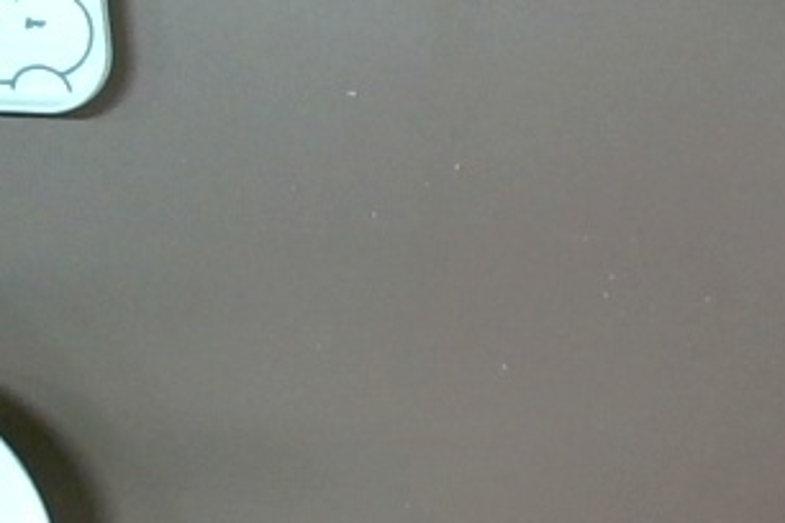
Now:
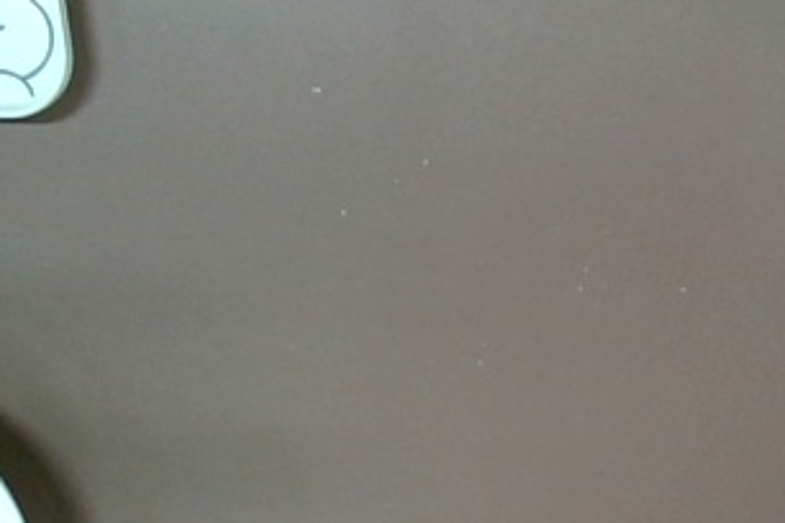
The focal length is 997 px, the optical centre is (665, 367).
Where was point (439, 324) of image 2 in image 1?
[465, 327]
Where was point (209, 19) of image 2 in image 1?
[247, 20]
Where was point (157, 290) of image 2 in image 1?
[186, 287]
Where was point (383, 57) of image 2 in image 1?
[419, 63]
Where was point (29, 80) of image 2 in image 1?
[67, 76]
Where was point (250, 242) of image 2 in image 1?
[280, 241]
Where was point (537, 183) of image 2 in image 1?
[567, 190]
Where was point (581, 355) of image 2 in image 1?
[604, 361]
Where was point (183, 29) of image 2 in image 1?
[222, 30]
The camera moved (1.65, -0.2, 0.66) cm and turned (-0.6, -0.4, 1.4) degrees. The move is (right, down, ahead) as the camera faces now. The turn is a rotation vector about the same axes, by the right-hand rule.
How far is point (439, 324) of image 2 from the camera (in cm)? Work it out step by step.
Same point in image 1: (465, 327)
Lens distortion: small
Without the rotation = (465, 327) rotated by (0.6, 0.4, -1.4) degrees = (471, 321)
Disparity in x = 471 - 439 = 32 px
Pixels from centre = 471 - 665 = -194 px
Depth = (focal length * move right - pixels from centre * move ahead) / disparity = (997 * 1.65 - (-194) * 0.66) / 32 = (1645.05 - (-128.04)) / 32 = 1773.09 / 32 = 55.4 cm
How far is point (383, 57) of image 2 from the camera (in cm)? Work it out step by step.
Same point in image 1: (419, 63)
Lens distortion: small
Without the rotation = (419, 63) rotated by (0.6, 0.4, -1.4) degrees = (418, 58)
Disparity in x = 418 - 383 = 35 px
Pixels from centre = 418 - 665 = -247 px
Depth = (focal length * move right - pixels from centre * move ahead) / disparity = (997 * 1.65 - (-247) * 0.66) / 35 = (1645.05 - (-163.02)) / 35 = 1808.07 / 35 = 51.7 cm
